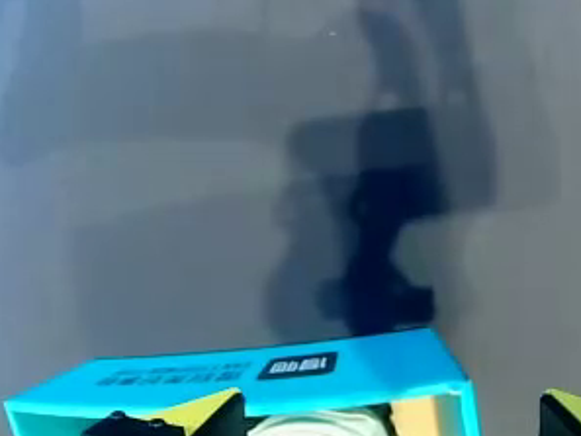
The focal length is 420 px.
The spot at [366, 126] has a depth from the camera of 0.363 metres.
Relative to the camera, the spot at [177, 92] sits at a depth of 0.401 metres.
The camera depth at the spot at [531, 202] is 0.330 metres.
The spot at [538, 198] appears at a camera distance of 0.329 metres.
Between the spot at [364, 63] and the spot at [531, 202], the distance is 0.203 metres.
Along the camera's viewing axis, the spot at [364, 63] is 0.367 metres out.
Measured from the camera, the spot at [186, 163] is 0.393 metres away.
